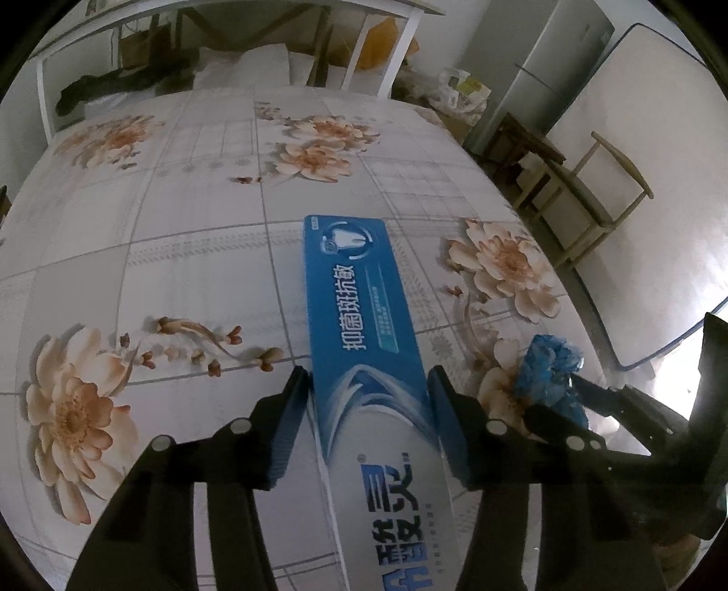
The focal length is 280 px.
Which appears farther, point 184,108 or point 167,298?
point 184,108

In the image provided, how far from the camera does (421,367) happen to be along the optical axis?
108 millimetres

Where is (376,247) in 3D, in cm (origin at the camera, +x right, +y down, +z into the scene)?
(0.6, -2.8, 13.3)

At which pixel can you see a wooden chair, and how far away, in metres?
[591,195], 0.881 metres

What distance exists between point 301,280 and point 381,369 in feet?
0.244

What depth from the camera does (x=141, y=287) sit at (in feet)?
0.394

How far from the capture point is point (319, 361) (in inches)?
4.00

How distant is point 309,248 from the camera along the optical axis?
0.410 ft

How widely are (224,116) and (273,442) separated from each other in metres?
0.332

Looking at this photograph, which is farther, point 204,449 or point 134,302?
point 134,302

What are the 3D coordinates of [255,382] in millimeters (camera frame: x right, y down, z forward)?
(-49, 34, 117)

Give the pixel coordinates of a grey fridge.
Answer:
[559, 68]

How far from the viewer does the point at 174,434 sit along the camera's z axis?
9.3cm

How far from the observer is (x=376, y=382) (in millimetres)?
101

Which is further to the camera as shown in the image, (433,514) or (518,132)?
(518,132)

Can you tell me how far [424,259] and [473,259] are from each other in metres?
0.049

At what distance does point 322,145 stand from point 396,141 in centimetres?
9.8

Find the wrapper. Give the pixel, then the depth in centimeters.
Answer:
(546, 372), 13.5 centimeters

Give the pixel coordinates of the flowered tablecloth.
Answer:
[181, 282]

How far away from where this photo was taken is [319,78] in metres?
0.989

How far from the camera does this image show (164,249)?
5.36 inches

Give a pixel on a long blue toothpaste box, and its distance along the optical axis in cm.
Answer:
(359, 318), 11.3 cm
